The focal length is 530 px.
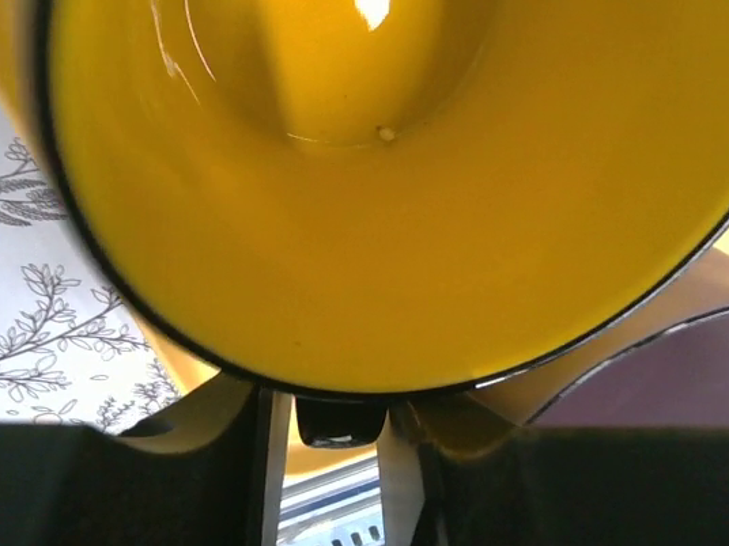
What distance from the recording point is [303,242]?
104 mm

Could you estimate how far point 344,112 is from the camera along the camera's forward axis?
134 mm

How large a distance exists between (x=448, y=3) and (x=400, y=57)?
17 millimetres

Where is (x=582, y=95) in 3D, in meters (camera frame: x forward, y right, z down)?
(0.100, 0.041, -0.033)

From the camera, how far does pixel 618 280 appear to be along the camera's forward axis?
0.271 feet

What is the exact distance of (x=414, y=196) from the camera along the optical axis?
0.377 feet

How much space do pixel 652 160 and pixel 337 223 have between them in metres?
0.058

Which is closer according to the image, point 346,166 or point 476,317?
point 476,317

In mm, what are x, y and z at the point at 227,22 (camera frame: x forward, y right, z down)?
(119, -32, -58)

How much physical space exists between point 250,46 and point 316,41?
0.051ft

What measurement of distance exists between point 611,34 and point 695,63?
0.77 inches

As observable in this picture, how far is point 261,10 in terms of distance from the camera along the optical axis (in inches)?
4.74

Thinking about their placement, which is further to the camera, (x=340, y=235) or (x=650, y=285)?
(x=340, y=235)

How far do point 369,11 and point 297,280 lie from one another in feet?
0.230

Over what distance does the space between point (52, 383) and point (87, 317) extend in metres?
0.032

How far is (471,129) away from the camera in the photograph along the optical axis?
12.1cm

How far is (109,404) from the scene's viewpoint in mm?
188

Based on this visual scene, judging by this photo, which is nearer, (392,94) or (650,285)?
(650,285)

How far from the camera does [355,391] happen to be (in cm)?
8.4

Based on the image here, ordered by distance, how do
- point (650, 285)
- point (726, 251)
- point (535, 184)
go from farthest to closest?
point (726, 251) > point (535, 184) > point (650, 285)

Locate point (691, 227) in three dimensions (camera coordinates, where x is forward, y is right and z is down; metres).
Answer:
(0.078, 0.048, -0.007)

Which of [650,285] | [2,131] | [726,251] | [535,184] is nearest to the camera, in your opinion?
[650,285]

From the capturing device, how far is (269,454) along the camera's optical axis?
0.093 meters
